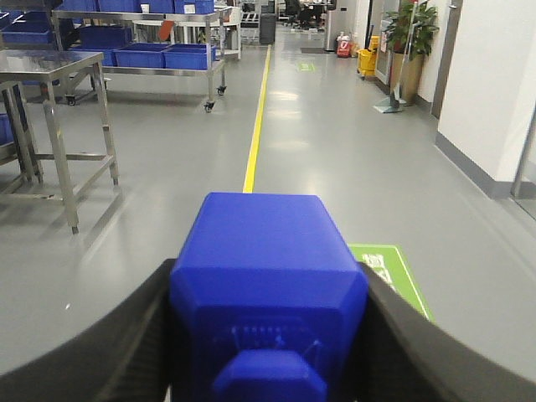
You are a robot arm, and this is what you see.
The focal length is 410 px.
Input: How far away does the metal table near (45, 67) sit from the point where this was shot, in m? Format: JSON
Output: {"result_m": 1.840}
